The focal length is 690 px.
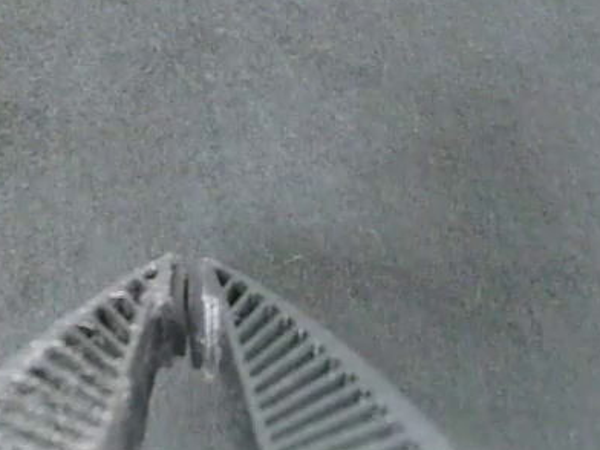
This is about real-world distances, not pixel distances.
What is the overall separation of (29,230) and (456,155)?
0.117 m

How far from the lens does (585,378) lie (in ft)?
0.642

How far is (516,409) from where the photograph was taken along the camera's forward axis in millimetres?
188

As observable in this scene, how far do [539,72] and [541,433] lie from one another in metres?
0.103

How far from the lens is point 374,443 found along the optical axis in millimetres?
89

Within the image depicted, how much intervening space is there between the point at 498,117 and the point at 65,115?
123 millimetres

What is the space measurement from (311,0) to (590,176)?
0.096m

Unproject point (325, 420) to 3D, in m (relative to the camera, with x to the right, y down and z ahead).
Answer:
(0.003, 0.025, 0.093)

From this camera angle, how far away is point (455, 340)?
0.187 m

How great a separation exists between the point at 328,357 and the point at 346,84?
112 mm

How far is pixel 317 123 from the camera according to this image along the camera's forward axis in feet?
0.628

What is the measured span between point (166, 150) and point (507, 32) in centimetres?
11.4

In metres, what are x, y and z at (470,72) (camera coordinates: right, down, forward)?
(0.051, -0.045, 0.209)

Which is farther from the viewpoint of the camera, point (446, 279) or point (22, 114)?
point (446, 279)

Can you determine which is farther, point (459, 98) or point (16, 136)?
point (459, 98)

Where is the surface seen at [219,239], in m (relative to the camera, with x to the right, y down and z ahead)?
(-0.020, 0.004, 0.176)

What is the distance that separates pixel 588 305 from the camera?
0.661 feet

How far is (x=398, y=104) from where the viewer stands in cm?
19.9

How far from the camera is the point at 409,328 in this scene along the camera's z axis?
184 mm

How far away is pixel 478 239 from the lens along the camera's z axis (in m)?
0.196
